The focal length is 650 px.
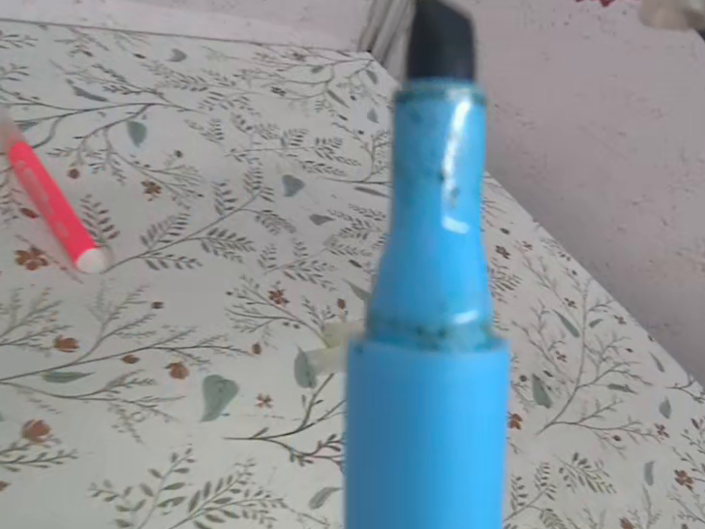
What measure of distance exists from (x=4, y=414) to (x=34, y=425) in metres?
0.013

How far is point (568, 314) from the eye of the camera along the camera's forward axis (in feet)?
1.919

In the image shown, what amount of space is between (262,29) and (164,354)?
481 millimetres

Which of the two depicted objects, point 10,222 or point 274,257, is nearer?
point 10,222

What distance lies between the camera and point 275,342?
414mm

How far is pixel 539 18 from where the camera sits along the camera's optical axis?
725mm

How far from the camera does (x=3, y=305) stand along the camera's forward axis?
1.170 ft

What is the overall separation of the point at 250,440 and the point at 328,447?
45mm

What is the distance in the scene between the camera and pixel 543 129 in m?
0.736

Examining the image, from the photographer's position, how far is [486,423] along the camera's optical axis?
0.055 meters

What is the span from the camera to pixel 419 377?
0.054m

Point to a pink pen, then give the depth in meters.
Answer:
(51,203), 0.407 meters

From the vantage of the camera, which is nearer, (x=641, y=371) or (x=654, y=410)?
(x=654, y=410)

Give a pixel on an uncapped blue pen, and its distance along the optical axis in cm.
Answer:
(421, 501), 5.3 cm

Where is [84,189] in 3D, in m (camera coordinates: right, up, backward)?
(-0.168, 0.040, -0.447)

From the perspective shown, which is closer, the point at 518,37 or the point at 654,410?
the point at 654,410

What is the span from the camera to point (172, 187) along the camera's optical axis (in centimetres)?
48.6

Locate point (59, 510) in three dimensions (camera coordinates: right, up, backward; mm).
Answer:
(-127, -102, -287)

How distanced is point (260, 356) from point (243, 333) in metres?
0.019
